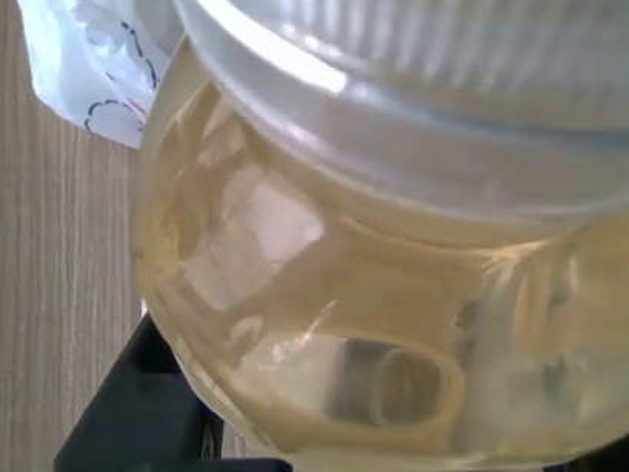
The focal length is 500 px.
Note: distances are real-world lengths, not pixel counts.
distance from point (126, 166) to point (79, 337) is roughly 0.099 m
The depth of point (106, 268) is 0.256 m.
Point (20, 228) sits 0.247 m from the camera.
